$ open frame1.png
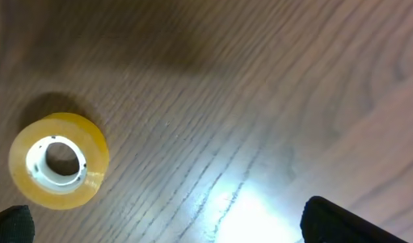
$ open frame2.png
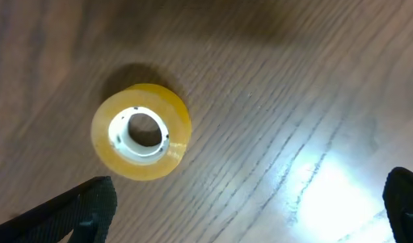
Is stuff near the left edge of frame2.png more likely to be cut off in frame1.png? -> yes
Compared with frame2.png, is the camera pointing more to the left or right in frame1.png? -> right
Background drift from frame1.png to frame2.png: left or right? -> right
